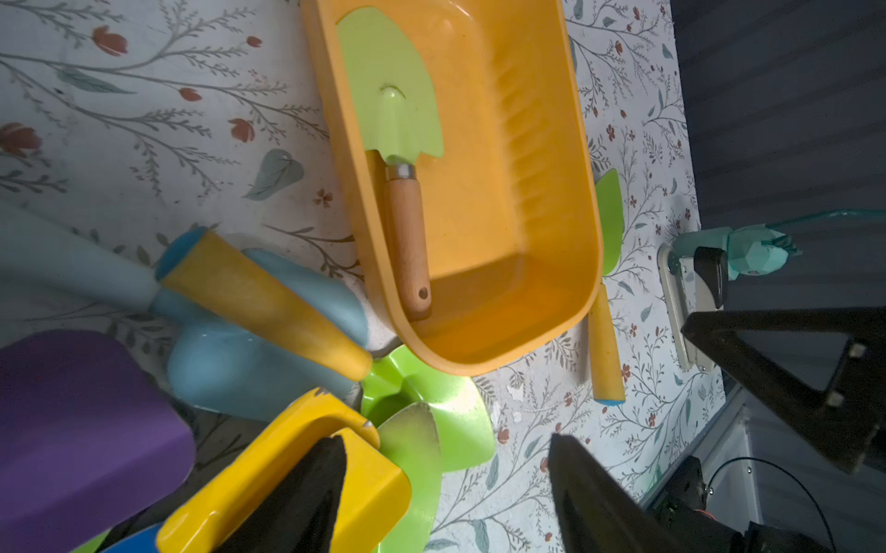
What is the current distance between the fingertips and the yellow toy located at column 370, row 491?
9.8 centimeters
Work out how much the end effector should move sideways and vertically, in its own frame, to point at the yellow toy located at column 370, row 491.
left: 3.8 centimeters and down: 8.3 centimeters
